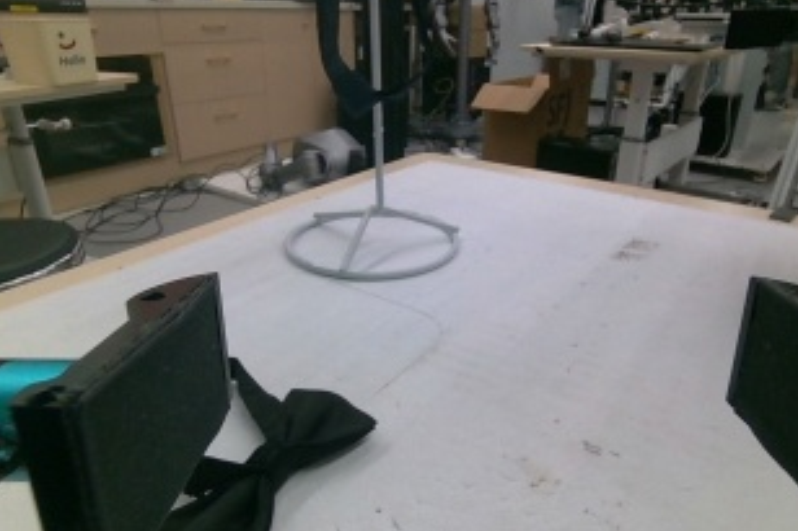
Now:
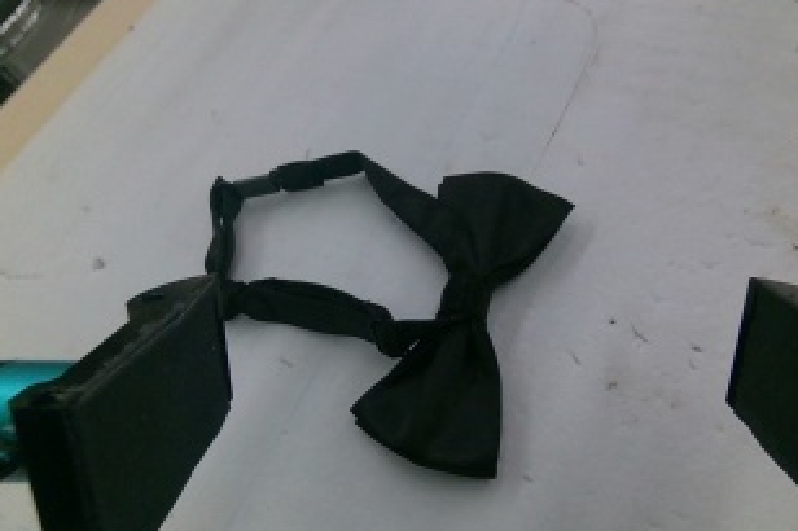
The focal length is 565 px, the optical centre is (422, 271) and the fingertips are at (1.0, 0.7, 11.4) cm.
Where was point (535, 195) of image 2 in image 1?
[352, 411]
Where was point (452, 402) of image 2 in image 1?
out of view
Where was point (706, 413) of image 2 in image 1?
out of view
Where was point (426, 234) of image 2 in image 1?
[260, 419]
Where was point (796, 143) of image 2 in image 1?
[551, 421]
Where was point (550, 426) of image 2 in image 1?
out of view
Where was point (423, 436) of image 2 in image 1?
out of view
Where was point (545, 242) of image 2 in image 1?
[346, 442]
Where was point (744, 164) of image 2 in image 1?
[512, 427]
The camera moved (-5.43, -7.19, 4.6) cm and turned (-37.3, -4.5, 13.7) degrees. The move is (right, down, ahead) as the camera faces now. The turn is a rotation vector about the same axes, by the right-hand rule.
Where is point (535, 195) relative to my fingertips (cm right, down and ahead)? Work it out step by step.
Same point in image 1: (352, 411)
Lens distortion: small
With the camera's turn undone = (352, 411) rotated by (37.3, 4.5, -13.7) degrees = (385, 39)
Disparity in y = 39 - 195 = -156 px
Pixels from centre = 39 - 271 = -232 px
Depth = (focal length · move down - pixels from centre · move ahead) / disparity = (565 · (-7.19) - (-232) · 4.6) / (-156) = (-4062.35 - (-1067.2)) / (-156) = -2995.15 / (-156) = 19.2 cm
Right of the camera = (x - centre x) · depth / focal length = (535 - 422) · 19.2 / 565 = 3.8 cm
Down from the camera = (y - centre y) · depth / focal length = (195 - 271) · 19.2 / 565 = -2.6 cm
Offset = (right, down, depth) - fingertips = (3.8, -2.6, 19.2) - (1.0, 0.7, 11.4) = (2.8, -3.3, 7.8) cm
If I closed now, would that point be between the fingertips? no
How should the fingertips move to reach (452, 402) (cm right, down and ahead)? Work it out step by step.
Same point in image 1: out of view, so can't triangulate
Estimated depth ≈ 16.6 cm
Right of the camera = (x - centre x) · depth / focal length = (452 - 422) · 16.6 / 565 = 0.9 cm
Down from the camera = (y - centre y) · depth / focal length = (402 - 271) · 16.6 / 565 = 3.8 cm
Offset = (right, down, depth) - fingertips = (0.9, 3.8, 16.6) - (1.0, 0.7, 11.4) = (-0.1, 3.1, 5.2) cm
If I closed now, would that point be between the fingertips? no
